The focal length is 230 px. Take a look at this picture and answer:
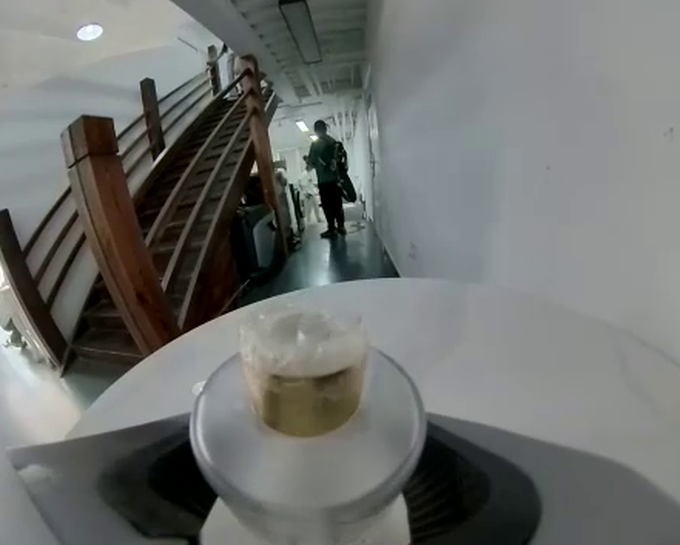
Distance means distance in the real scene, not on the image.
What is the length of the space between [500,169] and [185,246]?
133.7 centimetres

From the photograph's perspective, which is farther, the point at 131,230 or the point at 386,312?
the point at 131,230

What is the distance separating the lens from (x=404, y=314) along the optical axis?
0.23 m

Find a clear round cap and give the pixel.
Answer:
(307, 412)

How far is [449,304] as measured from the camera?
239 millimetres

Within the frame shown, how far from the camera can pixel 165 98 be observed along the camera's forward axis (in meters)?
2.36

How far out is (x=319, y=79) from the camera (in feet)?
10.61

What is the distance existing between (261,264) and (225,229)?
49.9 centimetres

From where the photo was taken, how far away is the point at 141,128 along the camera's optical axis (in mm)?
2017

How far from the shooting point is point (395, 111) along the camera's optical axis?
1520 millimetres

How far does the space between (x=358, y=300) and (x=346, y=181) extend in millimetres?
3344

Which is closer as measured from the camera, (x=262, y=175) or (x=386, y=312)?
(x=386, y=312)

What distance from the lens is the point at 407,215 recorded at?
1.55 metres

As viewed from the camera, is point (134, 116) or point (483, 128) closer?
point (483, 128)

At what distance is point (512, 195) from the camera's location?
486 millimetres

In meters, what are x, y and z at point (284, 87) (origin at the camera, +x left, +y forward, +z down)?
(0.815, 3.249, -3.044)

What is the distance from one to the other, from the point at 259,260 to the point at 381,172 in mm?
1618

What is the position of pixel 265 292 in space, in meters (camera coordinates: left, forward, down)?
(0.668, 2.029, 0.177)
